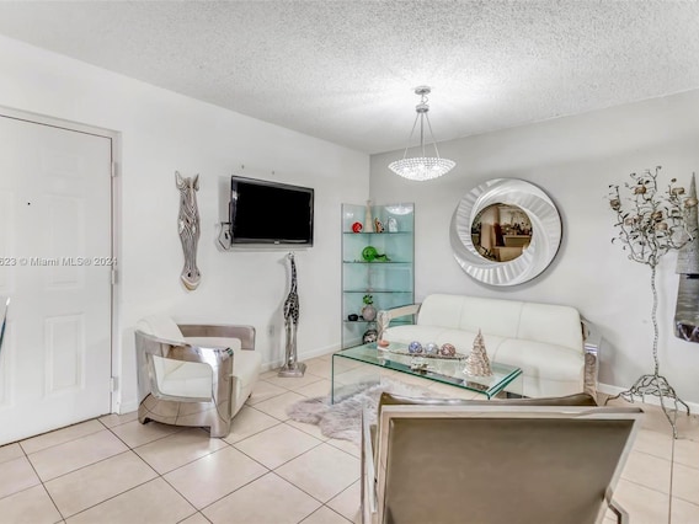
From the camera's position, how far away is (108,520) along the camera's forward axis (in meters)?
1.75

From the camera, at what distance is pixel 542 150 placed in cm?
365

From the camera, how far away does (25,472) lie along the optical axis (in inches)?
83.3

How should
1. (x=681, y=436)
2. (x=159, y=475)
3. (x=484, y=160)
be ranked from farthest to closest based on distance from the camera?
(x=484, y=160), (x=681, y=436), (x=159, y=475)

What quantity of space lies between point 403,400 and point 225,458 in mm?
1617

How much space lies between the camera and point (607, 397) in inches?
125

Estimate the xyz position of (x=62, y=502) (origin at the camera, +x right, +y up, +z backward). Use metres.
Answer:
(-1.42, -1.19, -1.88)

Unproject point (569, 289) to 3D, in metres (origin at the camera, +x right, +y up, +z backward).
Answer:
(2.06, -0.26, -3.50)

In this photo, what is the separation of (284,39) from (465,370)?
95.9 inches

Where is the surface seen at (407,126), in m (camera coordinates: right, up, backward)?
(0.60, 1.39, -3.84)

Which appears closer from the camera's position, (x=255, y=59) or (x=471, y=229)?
(x=255, y=59)

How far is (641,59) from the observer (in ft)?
8.11

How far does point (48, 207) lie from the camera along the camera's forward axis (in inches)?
101

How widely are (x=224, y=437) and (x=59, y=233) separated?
1802 mm

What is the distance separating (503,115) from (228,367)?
3.22 metres

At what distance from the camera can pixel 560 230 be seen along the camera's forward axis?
11.5 ft

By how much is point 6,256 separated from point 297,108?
239 cm

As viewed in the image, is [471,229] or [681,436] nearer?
[681,436]

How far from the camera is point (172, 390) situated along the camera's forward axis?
2.59 m

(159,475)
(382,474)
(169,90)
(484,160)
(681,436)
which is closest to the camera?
(382,474)

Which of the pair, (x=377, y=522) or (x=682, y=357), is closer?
(x=377, y=522)

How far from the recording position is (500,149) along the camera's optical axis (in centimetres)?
392

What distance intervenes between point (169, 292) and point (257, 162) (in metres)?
1.50
